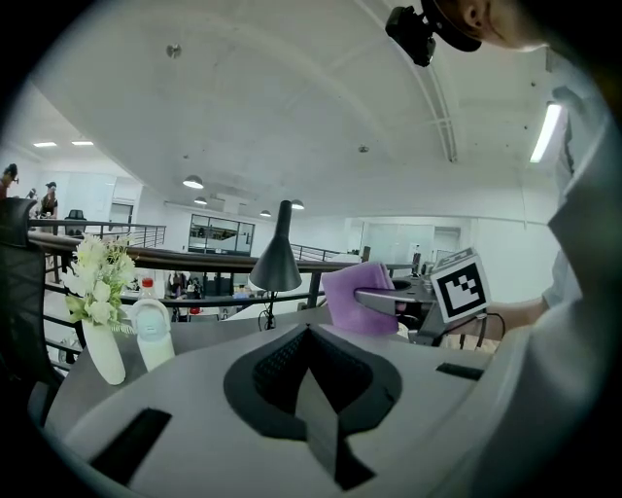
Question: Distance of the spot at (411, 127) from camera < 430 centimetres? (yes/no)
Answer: yes

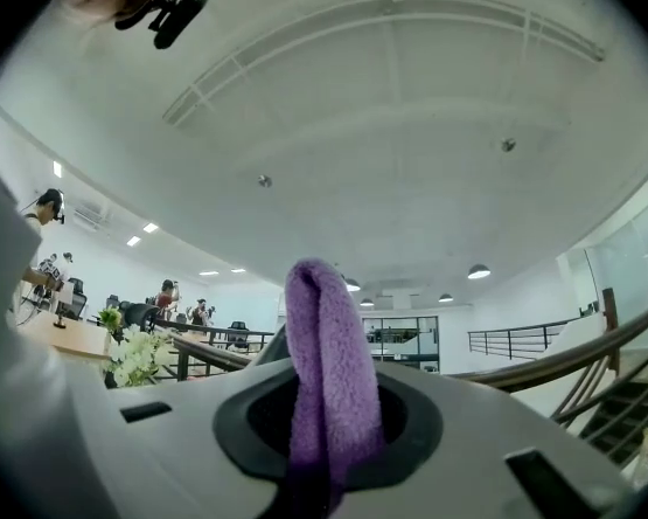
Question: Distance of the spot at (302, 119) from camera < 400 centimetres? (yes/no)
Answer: yes

